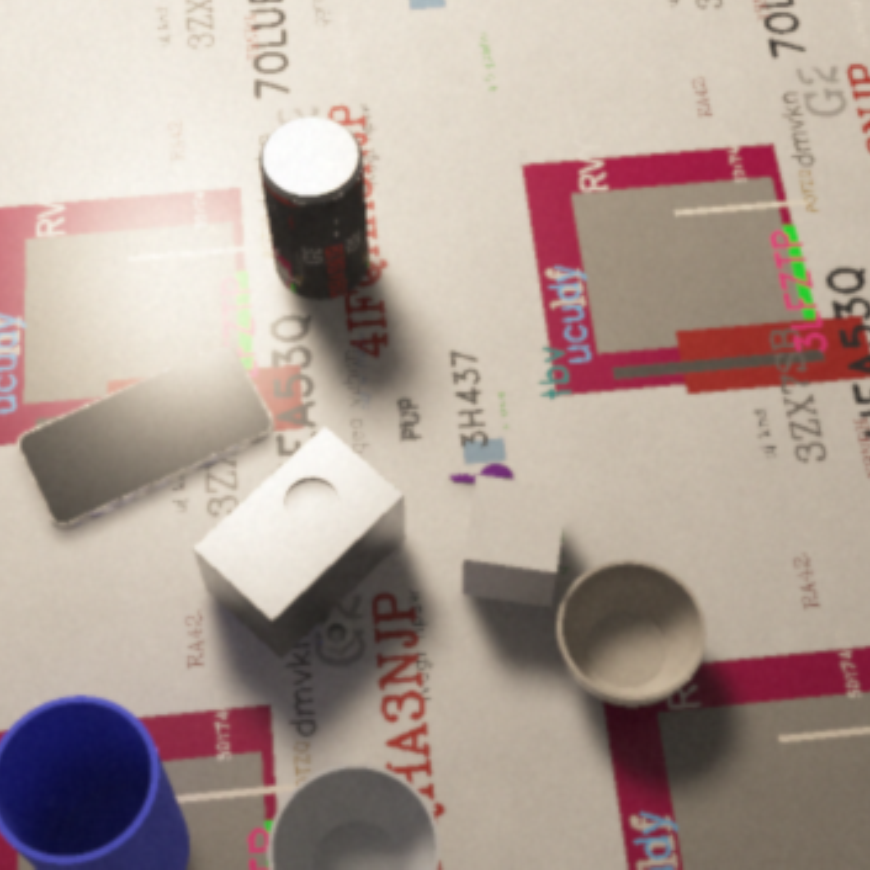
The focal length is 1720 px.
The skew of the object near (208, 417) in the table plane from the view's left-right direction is 28°.
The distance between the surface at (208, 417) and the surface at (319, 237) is 138 millimetres.
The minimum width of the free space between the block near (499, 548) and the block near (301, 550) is 40 millimetres.
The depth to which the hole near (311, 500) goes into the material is 6 millimetres.
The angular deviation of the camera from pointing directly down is 27°.
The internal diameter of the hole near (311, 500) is 33 millimetres.
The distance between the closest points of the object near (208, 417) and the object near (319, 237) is 59 millimetres.
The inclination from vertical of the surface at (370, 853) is 90°.
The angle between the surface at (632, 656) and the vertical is 90°.
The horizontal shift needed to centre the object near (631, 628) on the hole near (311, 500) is 204 millimetres.
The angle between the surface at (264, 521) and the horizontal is 0°.
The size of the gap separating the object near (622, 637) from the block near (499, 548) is 10 millimetres.
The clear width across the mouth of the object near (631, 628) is 83 millimetres.
